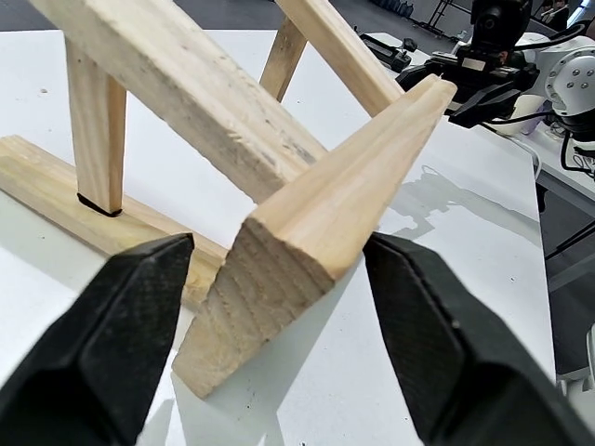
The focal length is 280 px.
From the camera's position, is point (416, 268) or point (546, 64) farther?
point (546, 64)

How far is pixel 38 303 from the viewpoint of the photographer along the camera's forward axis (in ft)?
0.504

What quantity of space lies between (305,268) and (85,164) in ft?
0.512

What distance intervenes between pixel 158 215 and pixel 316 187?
0.156 metres

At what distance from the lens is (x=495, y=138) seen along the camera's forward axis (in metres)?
0.675

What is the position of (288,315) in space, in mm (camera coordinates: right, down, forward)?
(-1, 24, 79)

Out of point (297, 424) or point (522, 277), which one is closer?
point (297, 424)

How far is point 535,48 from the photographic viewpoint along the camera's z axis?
1.006 ft

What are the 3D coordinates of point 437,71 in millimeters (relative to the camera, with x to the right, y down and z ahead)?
(158, -172, 304)

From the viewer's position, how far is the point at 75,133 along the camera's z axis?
0.484 ft

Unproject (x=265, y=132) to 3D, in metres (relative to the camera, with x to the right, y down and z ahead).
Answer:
(-0.009, -0.035, 0.100)

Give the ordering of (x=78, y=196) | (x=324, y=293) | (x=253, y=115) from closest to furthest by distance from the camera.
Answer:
(x=324, y=293)
(x=253, y=115)
(x=78, y=196)

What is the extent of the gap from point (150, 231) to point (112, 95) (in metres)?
0.081

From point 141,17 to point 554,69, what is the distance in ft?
1.350

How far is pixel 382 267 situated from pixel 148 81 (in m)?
0.098

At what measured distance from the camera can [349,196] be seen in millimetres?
81

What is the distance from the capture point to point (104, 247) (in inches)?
6.89

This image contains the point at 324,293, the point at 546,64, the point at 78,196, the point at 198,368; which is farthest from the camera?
the point at 546,64

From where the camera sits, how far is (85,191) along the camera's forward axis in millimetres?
170

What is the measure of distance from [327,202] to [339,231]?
1.1 centimetres

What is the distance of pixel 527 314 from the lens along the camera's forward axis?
28.2 centimetres

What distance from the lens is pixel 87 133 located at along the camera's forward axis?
145mm

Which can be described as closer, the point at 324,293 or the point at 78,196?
the point at 324,293
